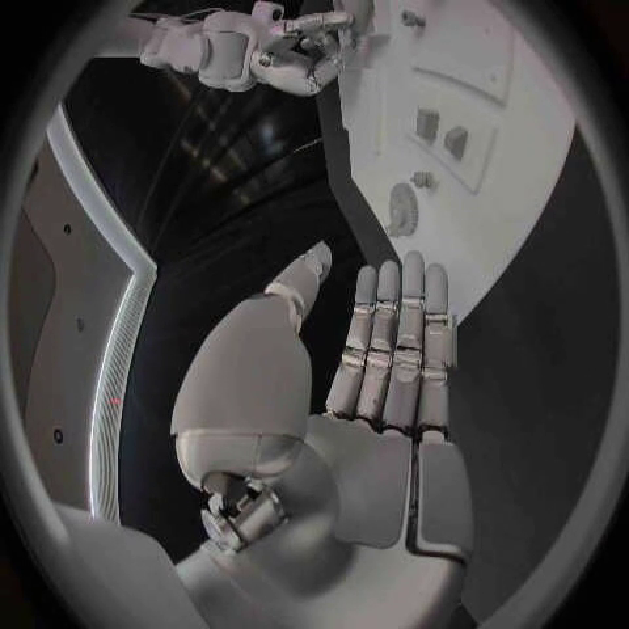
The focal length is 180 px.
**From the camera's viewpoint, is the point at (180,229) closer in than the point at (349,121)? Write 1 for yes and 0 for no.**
0

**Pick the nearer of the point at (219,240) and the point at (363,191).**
The point at (363,191), by the look of it.

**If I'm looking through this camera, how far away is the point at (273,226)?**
It's roughly 102.9 cm from the lens.

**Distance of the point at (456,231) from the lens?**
About 13.0 cm.

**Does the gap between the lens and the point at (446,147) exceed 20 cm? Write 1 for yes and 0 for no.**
0

